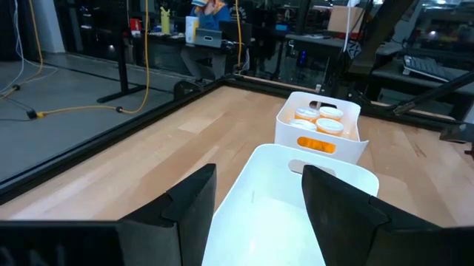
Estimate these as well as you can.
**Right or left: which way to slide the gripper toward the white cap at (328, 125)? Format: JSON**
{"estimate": "right"}

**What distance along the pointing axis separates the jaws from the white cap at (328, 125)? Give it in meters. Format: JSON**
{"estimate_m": 0.290}

